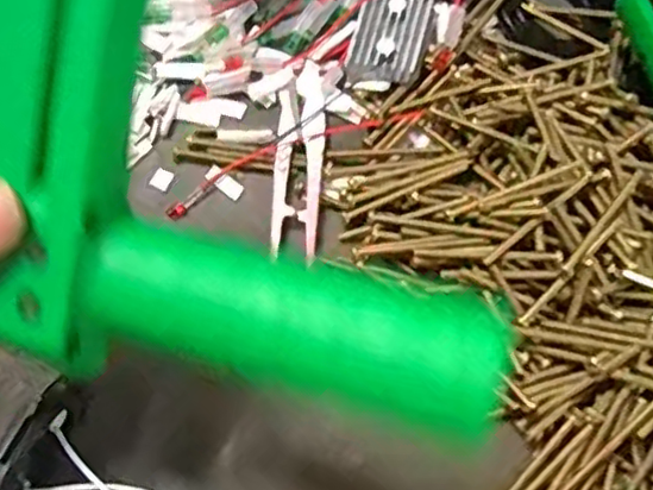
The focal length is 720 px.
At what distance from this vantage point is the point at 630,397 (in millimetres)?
323

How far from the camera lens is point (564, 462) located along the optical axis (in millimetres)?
321

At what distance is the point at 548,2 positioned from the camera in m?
0.388

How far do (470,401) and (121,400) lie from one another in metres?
0.170

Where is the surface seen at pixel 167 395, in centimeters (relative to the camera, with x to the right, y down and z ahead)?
(-6.7, 6.2, 29.1)

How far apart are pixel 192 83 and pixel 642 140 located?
193 millimetres

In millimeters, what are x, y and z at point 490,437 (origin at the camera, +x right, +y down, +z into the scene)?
(65, 80, 321)

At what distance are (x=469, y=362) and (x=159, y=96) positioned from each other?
21.1 cm

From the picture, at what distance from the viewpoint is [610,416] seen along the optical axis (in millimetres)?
321

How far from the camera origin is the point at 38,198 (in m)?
0.170

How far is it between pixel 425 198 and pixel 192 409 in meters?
0.136

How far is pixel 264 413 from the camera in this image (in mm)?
299

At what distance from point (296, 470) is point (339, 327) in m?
0.150

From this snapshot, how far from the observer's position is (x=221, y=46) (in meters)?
0.333

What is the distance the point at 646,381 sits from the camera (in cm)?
31.9

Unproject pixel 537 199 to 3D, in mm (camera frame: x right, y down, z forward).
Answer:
(82, -19, 321)

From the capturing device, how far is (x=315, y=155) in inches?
13.02

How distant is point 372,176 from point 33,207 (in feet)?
0.619
